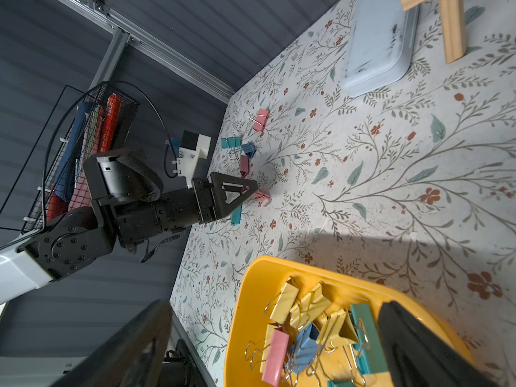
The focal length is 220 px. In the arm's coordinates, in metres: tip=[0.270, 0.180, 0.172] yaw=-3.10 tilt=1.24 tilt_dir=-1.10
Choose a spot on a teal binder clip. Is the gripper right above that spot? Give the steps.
Teal binder clip: pixel (370, 356)
Going straight down, the gripper lands at: (430, 326)
Offset right in the image ≈ -0.048 m
Offset up in the image ≈ -0.021 m
Image right, in the arm's axes = (cos(yaw), sin(yaw)) = (cos(-3.10), sin(-3.10)) = (-0.999, -0.042)
Image up, in the arm's axes = (-sin(yaw), cos(yaw)) = (0.042, -0.999)
Move = offset right · image right + offset up · image up = -0.048 · (-0.999, -0.042) + (-0.021) · (0.042, -0.999) = (0.047, 0.023) m
New position = tip + move = (0.270, 0.180) + (0.047, 0.023) = (0.317, 0.203) m
Distance to move = √(0.047² + 0.023²) = 0.052 m
Lined up (within 0.02 m)? 0.052 ≥ 0.02, so no
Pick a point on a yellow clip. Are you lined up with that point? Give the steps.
Yellow clip: pixel (289, 292)
Going straight down, the gripper lands at: (430, 326)
Offset right in the image ≈ -0.148 m
Offset up in the image ≈ 0.039 m
Image right, in the arm's axes = (cos(yaw), sin(yaw)) = (cos(-3.10), sin(-3.10)) = (-0.999, -0.042)
Image up, in the arm's axes = (-sin(yaw), cos(yaw)) = (0.042, -0.999)
Move = offset right · image right + offset up · image up = -0.148 · (-0.999, -0.042) + 0.039 · (0.042, -0.999) = (0.149, -0.033) m
New position = tip + move = (0.270, 0.180) + (0.149, -0.033) = (0.419, 0.147) m
Distance to move = √(0.149² + (-0.033)²) = 0.153 m
Lined up (within 0.02 m)? 0.153 ≥ 0.02, so no
